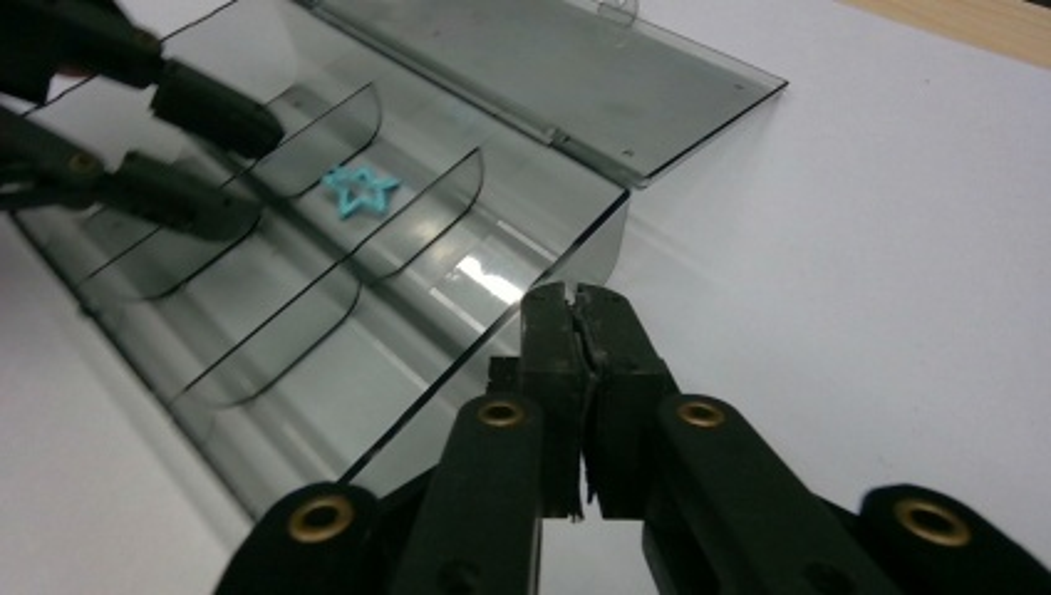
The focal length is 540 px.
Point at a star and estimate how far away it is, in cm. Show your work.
Location: (360, 189)
Edges: (337, 193), (398, 186)
Apparent size = √((398 − 337)² + (193 − 186)²) = 61 px
Real size ≈ 2.4 cm
Distance = focal length × real size / apparent size = 540 × 2.4 / 61 = 21.2 cm
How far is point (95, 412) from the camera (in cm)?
17.3
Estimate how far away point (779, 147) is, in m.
0.219
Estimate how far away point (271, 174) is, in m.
0.208
